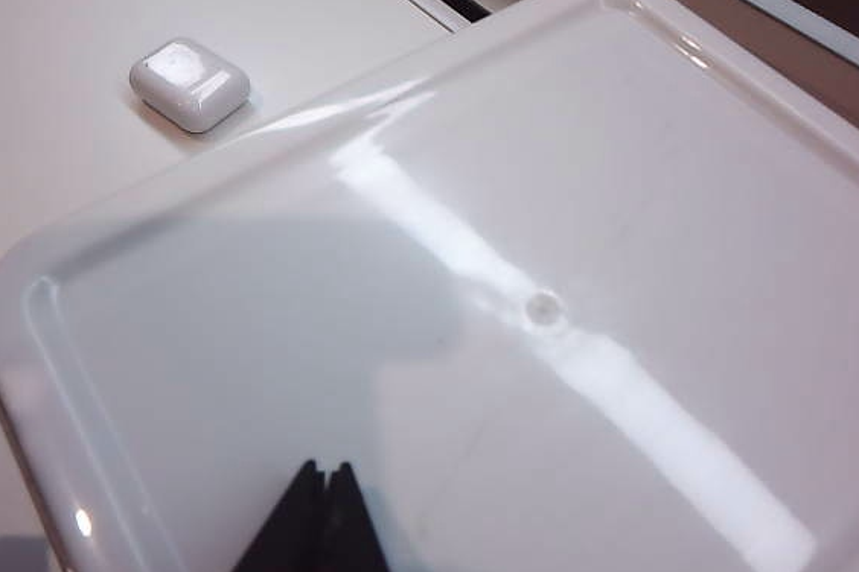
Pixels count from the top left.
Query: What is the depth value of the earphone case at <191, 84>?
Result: 347 mm from the camera.
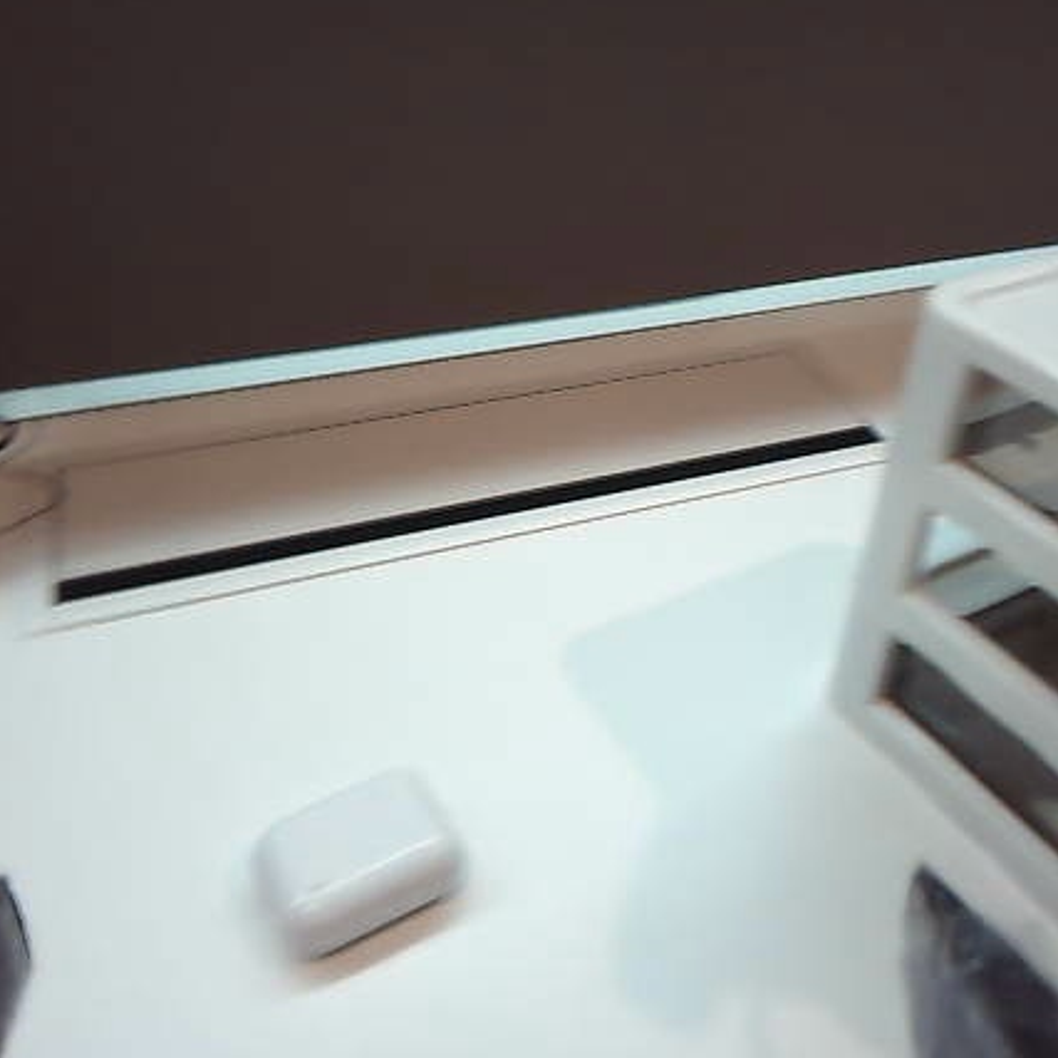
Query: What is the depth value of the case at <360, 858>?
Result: 321 mm from the camera.
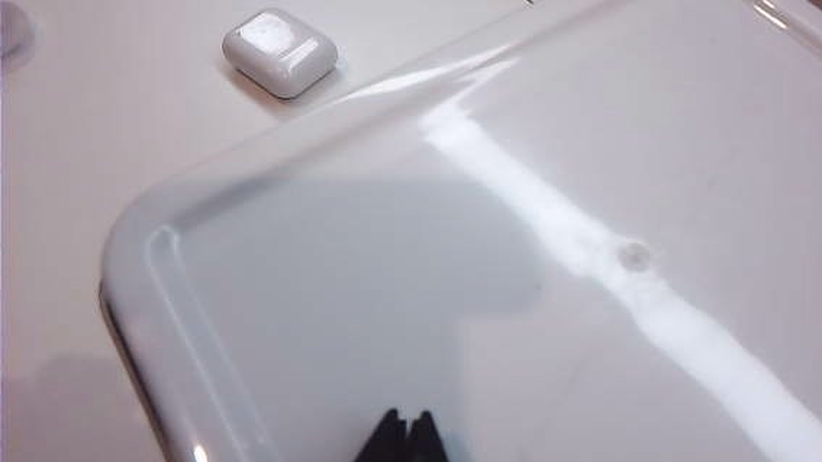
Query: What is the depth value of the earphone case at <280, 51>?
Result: 347 mm from the camera.
